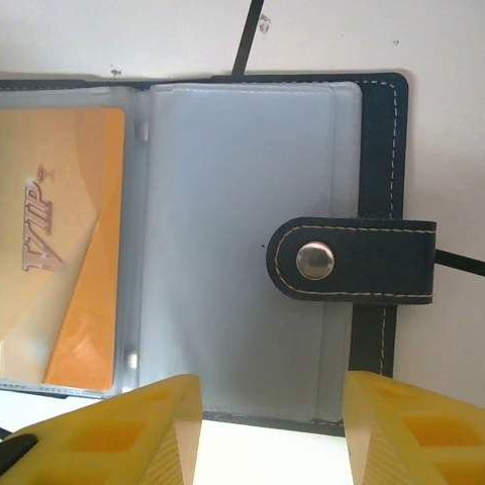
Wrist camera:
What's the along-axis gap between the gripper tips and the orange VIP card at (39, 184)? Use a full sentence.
Only counting the approach direction, the orange VIP card at (39, 184) is forward of the fingertip plane by 0.054 metres.
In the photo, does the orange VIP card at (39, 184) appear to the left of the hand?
Yes
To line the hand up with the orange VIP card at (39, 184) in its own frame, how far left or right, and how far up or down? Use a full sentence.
To center the orange VIP card at (39, 184) on the tool axis, the gripper moves 0.074 metres left and 0.034 metres up.
